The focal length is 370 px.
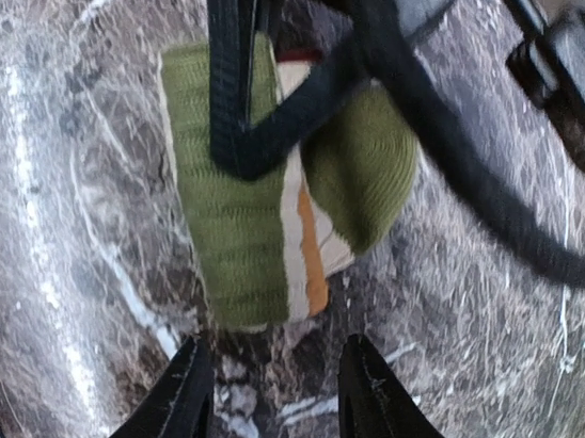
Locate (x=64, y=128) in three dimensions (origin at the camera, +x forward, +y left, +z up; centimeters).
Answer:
(10.8, 7.9, 3.2)

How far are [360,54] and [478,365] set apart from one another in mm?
180

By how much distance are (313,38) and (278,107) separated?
2.93 inches

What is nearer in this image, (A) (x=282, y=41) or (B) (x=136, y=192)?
(B) (x=136, y=192)

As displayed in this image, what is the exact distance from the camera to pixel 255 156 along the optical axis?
9.9cm

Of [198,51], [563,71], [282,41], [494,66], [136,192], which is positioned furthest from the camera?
[494,66]

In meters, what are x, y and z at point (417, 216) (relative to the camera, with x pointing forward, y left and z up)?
(0.161, -0.057, 0.001)

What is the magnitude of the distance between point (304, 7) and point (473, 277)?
15.6 centimetres

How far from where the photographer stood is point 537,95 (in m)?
0.085

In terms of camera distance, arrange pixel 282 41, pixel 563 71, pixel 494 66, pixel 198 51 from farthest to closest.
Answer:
pixel 494 66
pixel 282 41
pixel 198 51
pixel 563 71

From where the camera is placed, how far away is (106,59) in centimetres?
11.3

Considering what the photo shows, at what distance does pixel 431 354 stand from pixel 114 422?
0.144 metres

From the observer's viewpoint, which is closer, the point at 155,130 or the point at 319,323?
the point at 155,130

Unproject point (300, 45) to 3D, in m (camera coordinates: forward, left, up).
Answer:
(0.143, -0.004, 0.074)

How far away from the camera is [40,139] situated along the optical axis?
104 mm

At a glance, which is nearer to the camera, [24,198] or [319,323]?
[24,198]

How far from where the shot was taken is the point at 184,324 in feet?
0.398

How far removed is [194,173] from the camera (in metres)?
0.102

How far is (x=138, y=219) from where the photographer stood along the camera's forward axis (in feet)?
0.384

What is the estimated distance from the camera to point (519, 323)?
0.192 metres

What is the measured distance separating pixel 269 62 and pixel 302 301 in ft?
0.226

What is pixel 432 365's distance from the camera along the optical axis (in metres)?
0.163
